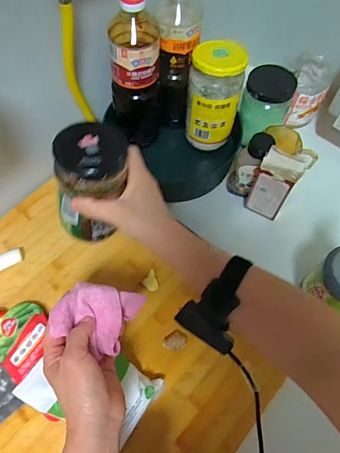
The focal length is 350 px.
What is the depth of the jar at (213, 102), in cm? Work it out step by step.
Endpoints: (222, 39), (209, 151)
True size ≈ 18.9 cm
Size in pixels = √((222 - 209)² + (151 - 39)²) = 113 px
Distance from the camera = focal length · true size / size in pixels = 350 · 18.9 / 113 = 58.5 cm
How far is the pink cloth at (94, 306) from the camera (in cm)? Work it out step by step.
Endpoints: (49, 313), (120, 350)
True size ≈ 9.1 cm
Size in pixels = √((120 - 49)² + (350 - 313)²) = 80 px
Distance from the camera = focal length · true size / size in pixels = 350 · 9.1 / 80 = 39.8 cm
